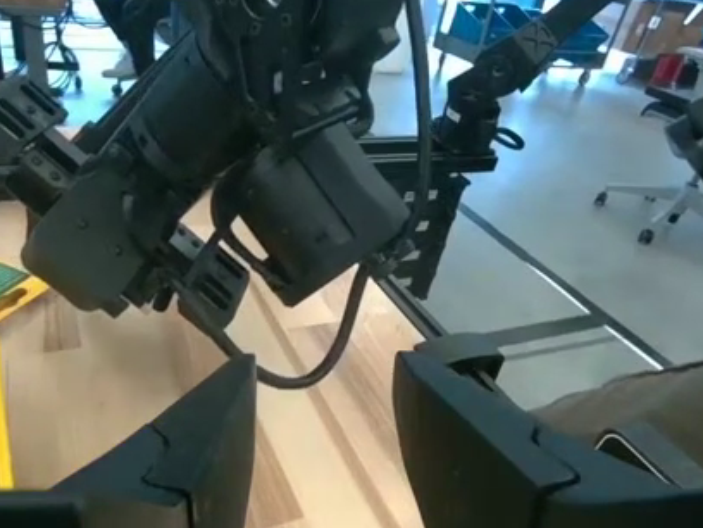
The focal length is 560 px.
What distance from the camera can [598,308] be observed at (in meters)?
2.179

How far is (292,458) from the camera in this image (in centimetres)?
29.8

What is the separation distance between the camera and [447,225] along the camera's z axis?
725mm

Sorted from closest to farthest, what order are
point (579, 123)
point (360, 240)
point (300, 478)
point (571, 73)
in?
point (360, 240) < point (300, 478) < point (579, 123) < point (571, 73)

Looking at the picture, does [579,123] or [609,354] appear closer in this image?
[609,354]

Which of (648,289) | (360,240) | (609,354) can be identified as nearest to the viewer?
(360,240)

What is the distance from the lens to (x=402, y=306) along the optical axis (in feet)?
1.446

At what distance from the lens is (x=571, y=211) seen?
9.635 ft

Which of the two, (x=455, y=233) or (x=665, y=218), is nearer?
(x=455, y=233)

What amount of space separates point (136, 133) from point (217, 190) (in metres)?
0.048

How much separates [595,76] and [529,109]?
1.940m

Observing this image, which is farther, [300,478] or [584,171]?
[584,171]

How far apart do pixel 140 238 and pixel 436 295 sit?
1.856 metres

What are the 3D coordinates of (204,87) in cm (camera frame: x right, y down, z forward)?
(-6.6, -7.8, 24.3)

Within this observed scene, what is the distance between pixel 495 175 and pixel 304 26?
3.119 metres

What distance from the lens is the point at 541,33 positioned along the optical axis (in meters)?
0.627

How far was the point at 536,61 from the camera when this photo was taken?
2.105 ft

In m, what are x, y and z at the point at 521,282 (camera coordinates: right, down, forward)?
(0.647, 0.072, 2.257)

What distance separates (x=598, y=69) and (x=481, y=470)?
245.77 inches

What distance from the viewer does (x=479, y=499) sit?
74 millimetres

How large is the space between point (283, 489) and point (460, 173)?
50.7 centimetres

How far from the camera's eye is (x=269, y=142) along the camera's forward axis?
0.785 ft

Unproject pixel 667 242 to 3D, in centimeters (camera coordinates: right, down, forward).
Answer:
(146.1, -9.7, 279.5)
